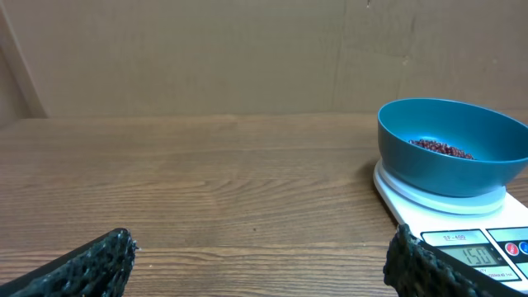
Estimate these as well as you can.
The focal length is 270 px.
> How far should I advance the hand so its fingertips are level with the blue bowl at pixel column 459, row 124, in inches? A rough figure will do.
11 inches
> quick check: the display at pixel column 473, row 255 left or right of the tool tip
right
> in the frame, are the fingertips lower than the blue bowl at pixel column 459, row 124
yes
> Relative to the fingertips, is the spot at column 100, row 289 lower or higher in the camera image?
lower
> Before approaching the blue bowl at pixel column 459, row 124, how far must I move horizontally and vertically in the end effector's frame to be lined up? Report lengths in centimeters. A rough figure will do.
28 centimeters to the right, then 6 centimeters down
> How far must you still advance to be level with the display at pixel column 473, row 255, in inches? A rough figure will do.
5 inches
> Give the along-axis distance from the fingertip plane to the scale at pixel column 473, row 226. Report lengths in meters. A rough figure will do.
0.15 meters
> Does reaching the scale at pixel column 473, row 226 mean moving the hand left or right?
right
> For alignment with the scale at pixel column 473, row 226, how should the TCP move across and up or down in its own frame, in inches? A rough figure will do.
9 inches to the right, then 5 inches down
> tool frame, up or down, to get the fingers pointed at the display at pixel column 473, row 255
down
